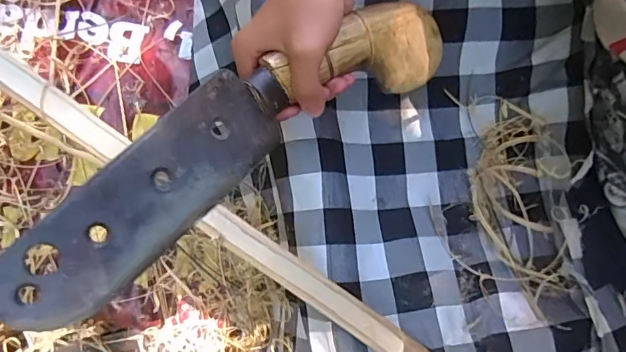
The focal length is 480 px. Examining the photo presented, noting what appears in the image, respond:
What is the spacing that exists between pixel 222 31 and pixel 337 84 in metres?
0.22

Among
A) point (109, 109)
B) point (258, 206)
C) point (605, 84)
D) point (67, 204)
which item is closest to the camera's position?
point (67, 204)

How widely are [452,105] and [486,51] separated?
0.06m

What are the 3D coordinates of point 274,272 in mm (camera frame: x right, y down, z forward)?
(-28, 68, 340)

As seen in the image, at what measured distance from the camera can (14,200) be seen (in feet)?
1.83

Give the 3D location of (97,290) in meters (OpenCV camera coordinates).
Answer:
(-0.137, 0.073, 0.298)

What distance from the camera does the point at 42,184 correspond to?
566 mm

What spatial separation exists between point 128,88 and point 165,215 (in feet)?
1.11

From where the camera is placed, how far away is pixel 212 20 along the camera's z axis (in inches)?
20.68

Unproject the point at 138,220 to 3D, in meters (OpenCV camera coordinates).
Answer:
(-0.115, 0.029, 0.310)

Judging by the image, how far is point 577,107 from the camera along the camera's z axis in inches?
16.16

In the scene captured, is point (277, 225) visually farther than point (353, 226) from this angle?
Yes

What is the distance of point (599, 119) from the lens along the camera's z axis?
374 mm

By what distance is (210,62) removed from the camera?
0.53 metres

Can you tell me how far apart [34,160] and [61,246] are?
13.79 inches

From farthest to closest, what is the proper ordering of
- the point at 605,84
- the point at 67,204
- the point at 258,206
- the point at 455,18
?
the point at 258,206 > the point at 455,18 > the point at 605,84 > the point at 67,204

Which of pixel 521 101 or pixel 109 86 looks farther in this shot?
pixel 109 86

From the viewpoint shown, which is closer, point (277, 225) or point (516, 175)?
point (516, 175)

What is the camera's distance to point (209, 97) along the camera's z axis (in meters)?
0.33

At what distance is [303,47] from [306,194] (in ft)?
0.42

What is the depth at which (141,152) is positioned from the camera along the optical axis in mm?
307

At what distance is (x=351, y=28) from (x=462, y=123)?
15.6 cm

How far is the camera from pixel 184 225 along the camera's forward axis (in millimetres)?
325
